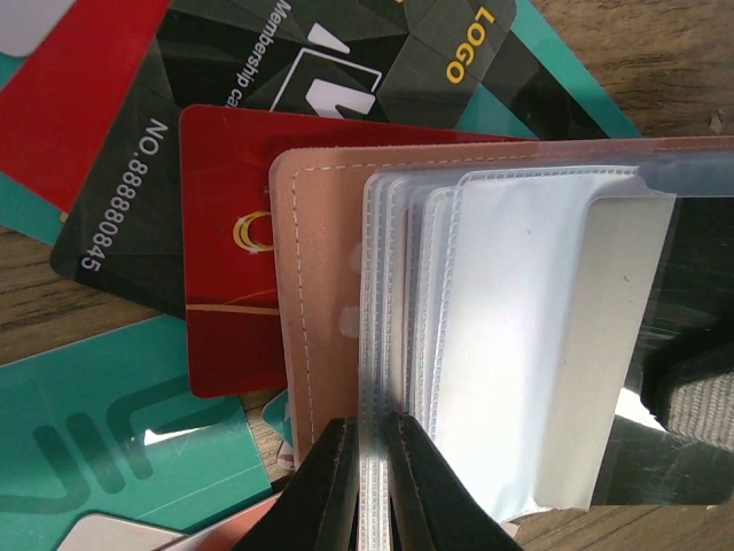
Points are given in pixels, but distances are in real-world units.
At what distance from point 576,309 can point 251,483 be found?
0.273 feet

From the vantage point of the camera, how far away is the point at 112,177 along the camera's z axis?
7.3cm

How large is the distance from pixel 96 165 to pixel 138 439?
0.174 ft

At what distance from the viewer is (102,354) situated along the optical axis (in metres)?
0.081

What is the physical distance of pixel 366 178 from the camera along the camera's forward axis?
3.22 inches

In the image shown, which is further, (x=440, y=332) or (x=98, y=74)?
(x=440, y=332)

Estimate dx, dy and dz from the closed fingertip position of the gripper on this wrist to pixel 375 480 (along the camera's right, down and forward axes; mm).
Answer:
(0, 8, 0)

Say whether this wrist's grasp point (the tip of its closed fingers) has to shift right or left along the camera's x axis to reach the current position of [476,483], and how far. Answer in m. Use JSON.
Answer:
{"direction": "right", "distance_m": 0.025}

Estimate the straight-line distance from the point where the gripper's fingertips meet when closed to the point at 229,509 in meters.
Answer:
0.038

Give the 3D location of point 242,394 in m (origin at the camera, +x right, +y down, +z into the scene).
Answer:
(-0.027, 0.024, 0.095)

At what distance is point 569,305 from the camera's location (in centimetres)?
9.8

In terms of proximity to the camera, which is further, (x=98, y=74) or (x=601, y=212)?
(x=601, y=212)

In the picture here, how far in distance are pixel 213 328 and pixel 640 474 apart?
113mm

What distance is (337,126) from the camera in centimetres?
8.2

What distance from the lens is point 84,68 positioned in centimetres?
6.7

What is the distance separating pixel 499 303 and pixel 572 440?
4.7 centimetres

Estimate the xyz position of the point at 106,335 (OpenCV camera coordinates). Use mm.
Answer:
(-48, 10, 81)

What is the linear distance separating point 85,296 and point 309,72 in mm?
55

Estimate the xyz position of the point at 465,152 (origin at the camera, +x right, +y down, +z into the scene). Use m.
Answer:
(0.018, -0.025, 0.087)

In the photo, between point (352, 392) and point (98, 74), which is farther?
point (352, 392)

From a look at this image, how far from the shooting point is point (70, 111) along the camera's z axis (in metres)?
0.068

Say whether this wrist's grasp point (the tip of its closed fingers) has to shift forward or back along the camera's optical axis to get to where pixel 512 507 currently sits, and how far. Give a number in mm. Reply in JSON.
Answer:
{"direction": "forward", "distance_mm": 21}

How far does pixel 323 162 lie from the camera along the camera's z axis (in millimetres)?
80

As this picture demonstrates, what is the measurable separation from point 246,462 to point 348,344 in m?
0.038

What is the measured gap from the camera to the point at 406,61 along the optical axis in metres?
0.086
